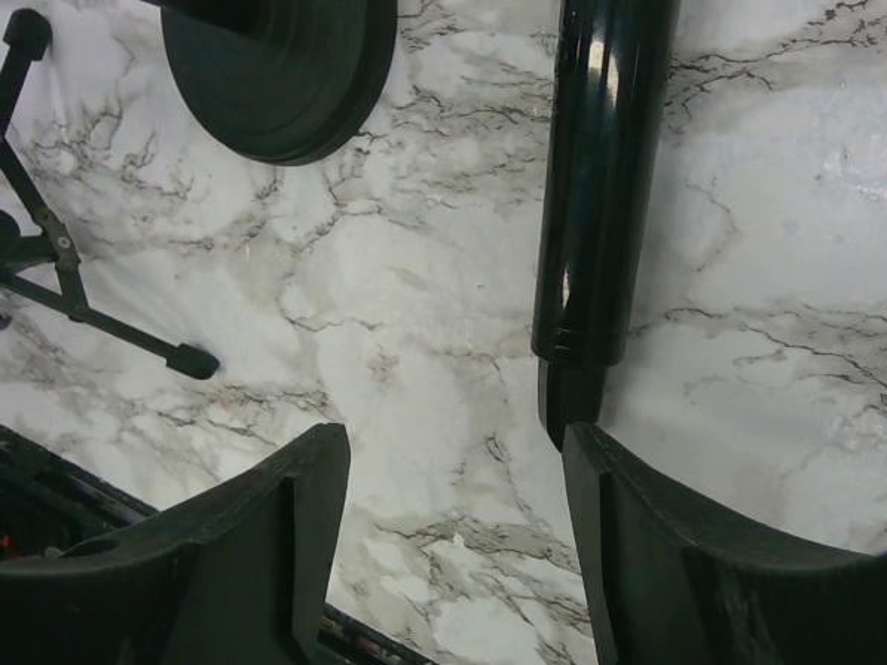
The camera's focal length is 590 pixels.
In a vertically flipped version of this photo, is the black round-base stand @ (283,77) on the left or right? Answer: left
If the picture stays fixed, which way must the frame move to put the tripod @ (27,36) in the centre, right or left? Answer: left
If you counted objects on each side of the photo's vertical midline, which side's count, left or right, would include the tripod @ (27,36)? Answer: left
